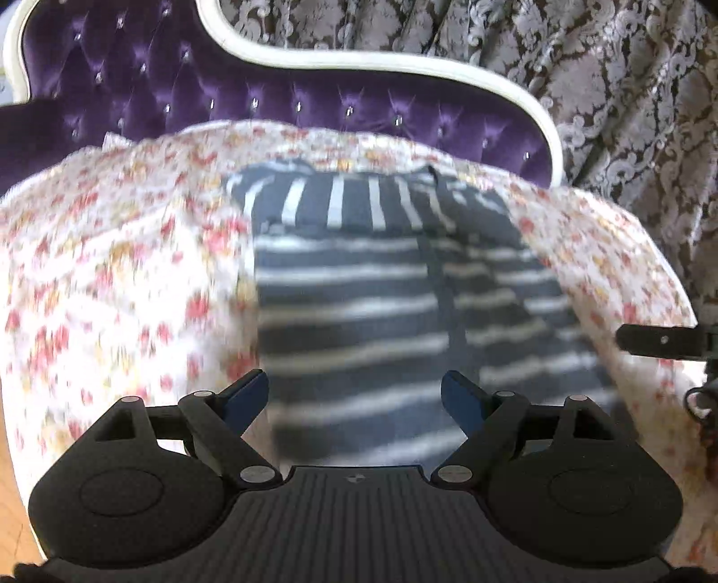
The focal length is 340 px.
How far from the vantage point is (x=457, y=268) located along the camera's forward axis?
31.1cm

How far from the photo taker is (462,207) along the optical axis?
403 mm

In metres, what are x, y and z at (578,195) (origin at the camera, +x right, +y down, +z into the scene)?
(0.503, -0.236, 0.604)

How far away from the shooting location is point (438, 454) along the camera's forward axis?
0.617 feet

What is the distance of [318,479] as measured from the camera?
0.06 m

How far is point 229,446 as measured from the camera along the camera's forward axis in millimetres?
70

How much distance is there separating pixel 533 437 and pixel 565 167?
81.3 centimetres

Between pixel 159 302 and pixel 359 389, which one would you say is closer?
pixel 359 389

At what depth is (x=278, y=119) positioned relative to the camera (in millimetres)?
579

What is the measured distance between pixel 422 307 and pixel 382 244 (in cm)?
8.1

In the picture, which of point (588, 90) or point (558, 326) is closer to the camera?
point (558, 326)

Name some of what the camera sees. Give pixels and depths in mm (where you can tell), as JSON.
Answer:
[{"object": "patterned curtain", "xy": [606, 81]}, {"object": "floral cloth", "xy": [112, 269], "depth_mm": 255}]

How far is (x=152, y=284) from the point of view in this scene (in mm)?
254

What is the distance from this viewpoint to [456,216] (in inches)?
14.71

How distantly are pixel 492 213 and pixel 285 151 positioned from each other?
0.32 meters

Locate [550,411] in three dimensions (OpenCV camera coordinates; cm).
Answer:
(5.8, 3.3, 8.4)

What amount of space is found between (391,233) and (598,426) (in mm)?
283

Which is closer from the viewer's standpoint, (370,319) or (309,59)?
(370,319)
